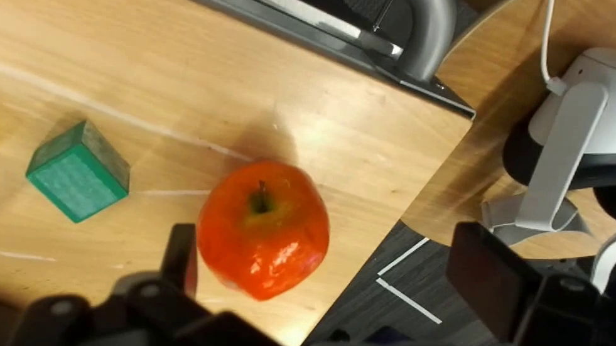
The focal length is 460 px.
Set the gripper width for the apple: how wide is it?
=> That'd be about 3 inches.
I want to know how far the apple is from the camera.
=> Close to 10 inches.
